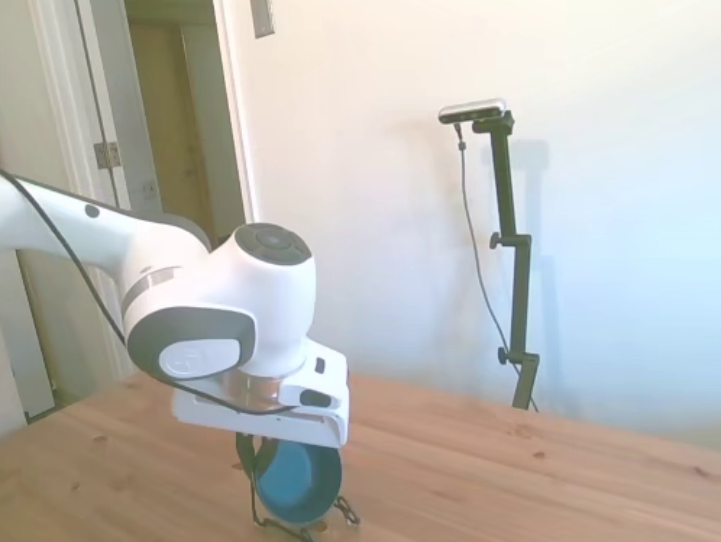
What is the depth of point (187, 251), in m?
0.53
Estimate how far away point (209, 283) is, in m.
0.48
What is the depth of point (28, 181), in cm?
48.9
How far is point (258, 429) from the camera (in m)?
0.63
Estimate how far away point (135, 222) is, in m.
0.55
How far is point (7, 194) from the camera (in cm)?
44.5
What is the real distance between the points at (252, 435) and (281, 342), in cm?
17.7
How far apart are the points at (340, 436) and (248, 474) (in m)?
0.15
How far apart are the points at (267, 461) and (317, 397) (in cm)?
15.3
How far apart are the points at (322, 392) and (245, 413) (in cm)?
10.3
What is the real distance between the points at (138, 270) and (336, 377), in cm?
22.4
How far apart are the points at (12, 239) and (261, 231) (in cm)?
21.1
